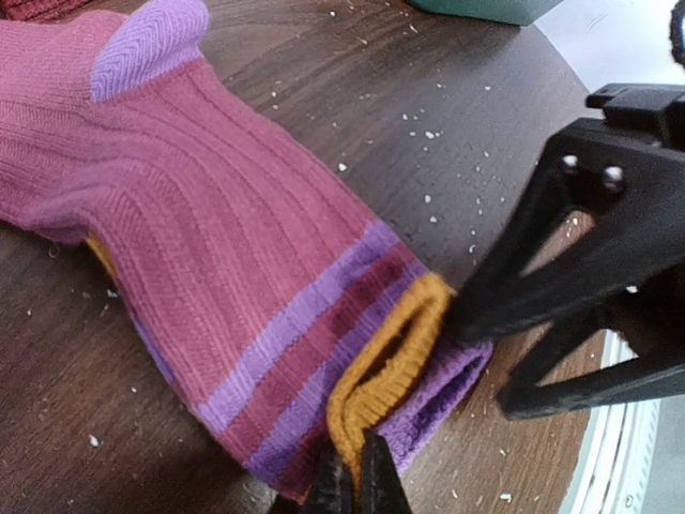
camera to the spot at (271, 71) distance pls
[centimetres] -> around 13.3 cm
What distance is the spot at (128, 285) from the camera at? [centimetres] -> around 7.1 cm
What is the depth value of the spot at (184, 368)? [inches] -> around 3.0 in
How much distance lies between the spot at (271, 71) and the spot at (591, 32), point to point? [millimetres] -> around 609 mm
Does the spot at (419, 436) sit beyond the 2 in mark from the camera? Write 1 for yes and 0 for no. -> 1
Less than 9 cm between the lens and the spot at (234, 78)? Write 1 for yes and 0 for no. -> 0
